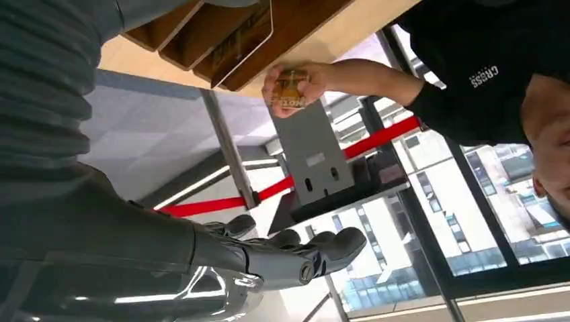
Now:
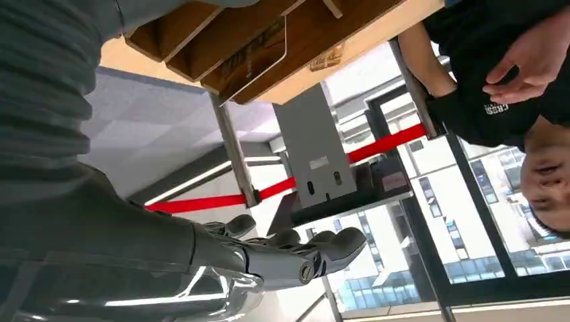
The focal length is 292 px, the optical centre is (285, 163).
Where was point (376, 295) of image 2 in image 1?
[381, 293]
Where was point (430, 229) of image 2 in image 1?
[431, 224]
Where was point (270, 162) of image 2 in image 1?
[267, 165]
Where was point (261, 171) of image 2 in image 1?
[259, 175]
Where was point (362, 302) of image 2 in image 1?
[367, 301]
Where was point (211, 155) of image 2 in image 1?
[209, 161]
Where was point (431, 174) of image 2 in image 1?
[429, 169]
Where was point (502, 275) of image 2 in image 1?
[504, 265]
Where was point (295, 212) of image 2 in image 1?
[294, 210]
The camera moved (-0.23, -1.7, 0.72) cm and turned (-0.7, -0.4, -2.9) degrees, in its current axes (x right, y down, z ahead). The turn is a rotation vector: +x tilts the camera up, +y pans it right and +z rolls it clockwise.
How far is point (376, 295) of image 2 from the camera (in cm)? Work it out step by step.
In image 1: (381, 293)
Lens distortion: small
Without the rotation = (381, 293) rotated by (0.7, 0.4, 2.9) degrees = (376, 294)
Disparity in y = 294 − 295 = -1 px, too small to triangulate
Depth by eye ≈ 383.3 cm
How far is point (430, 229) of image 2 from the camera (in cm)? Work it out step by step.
In image 1: (431, 224)
Lens distortion: small
Without the rotation = (431, 224) rotated by (0.7, 0.4, 2.9) degrees = (430, 228)
Disparity in y = 228 − 229 = -1 px, too small to triangulate
Depth by eye ≈ 324.3 cm
